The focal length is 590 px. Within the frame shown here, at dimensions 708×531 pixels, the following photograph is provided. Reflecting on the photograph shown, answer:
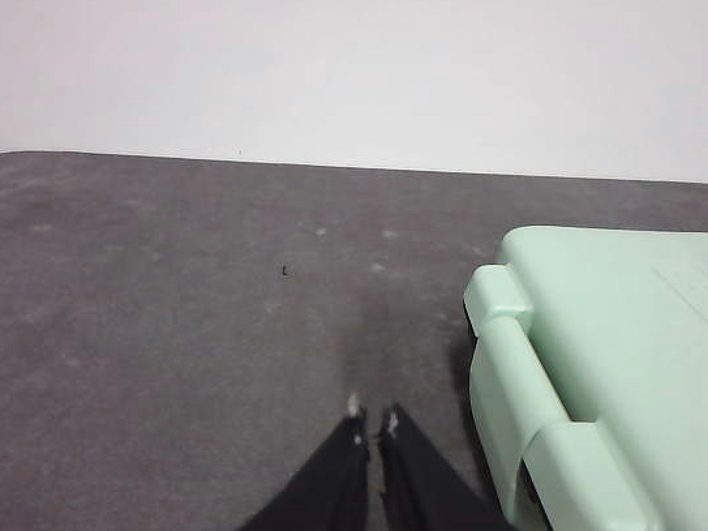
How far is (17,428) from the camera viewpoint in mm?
305

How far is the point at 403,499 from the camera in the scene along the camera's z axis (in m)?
0.088

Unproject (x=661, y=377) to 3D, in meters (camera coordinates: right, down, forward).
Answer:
(0.118, 0.043, 0.222)

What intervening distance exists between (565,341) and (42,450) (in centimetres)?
25.1

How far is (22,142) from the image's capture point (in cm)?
69.4

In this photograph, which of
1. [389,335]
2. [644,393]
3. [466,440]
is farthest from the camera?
[389,335]

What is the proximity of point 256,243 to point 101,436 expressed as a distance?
23.9 cm

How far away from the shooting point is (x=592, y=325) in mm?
254

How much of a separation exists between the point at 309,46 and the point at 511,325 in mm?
476

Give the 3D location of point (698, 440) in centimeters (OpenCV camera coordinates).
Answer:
(11.4, 5.8, 19.2)

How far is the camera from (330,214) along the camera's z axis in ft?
1.900

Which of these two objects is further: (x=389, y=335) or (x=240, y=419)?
(x=389, y=335)

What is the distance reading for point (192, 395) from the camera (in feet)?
1.090

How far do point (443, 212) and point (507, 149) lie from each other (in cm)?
17.1

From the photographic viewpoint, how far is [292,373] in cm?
35.4

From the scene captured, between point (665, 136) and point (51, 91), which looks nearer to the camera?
point (51, 91)

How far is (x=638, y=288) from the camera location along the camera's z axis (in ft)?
0.939

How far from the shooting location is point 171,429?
1.012ft

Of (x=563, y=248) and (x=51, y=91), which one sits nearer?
(x=563, y=248)

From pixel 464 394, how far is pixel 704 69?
1.848 feet

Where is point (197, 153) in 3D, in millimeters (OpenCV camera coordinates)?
(-183, -131, 707)

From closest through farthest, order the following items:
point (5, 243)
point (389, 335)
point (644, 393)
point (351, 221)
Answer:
1. point (644, 393)
2. point (389, 335)
3. point (5, 243)
4. point (351, 221)

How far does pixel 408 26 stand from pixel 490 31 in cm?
9.0
